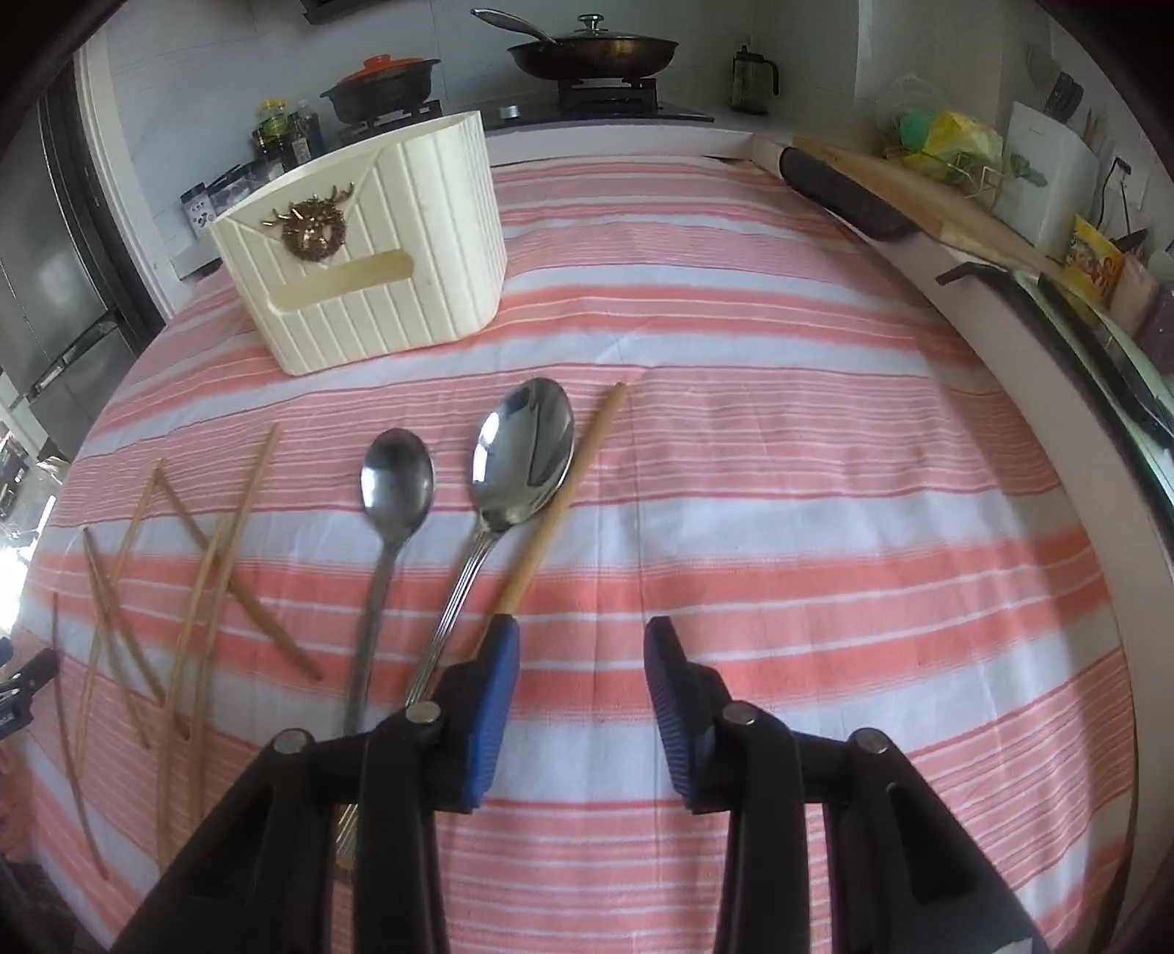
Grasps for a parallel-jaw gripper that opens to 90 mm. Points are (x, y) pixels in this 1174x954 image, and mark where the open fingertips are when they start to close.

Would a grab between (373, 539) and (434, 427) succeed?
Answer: No

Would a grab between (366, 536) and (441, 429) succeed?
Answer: No

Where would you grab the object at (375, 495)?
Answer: [[351, 473], [468, 485]]

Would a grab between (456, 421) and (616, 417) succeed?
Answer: Yes

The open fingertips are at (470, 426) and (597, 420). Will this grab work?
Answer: Yes

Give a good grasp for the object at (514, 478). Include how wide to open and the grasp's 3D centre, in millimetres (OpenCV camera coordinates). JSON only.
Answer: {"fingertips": [[467, 434], [597, 447]], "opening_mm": 59, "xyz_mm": [-22, -29, 191]}

